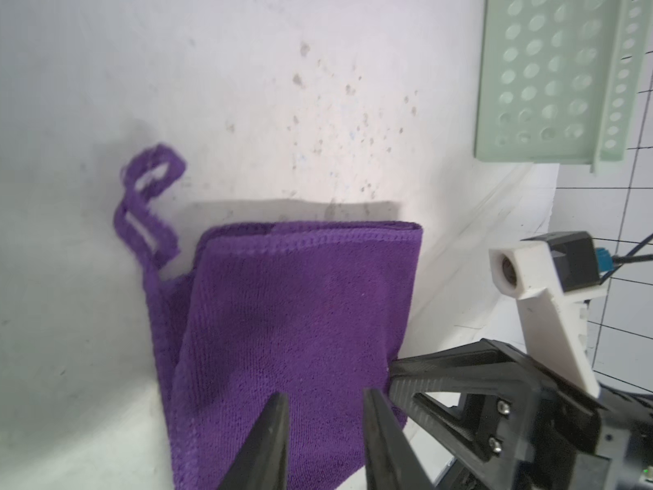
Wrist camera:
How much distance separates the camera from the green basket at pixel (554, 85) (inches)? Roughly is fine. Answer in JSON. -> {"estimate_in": 8}
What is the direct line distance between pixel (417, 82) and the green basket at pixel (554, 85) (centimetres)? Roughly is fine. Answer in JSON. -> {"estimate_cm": 11}
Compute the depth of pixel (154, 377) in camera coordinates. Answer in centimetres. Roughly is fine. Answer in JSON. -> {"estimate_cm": 10}
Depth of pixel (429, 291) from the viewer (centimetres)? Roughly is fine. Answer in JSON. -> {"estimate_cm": 24}
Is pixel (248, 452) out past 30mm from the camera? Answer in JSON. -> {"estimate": true}
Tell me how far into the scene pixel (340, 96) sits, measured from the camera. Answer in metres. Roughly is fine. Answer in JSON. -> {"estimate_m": 0.14}
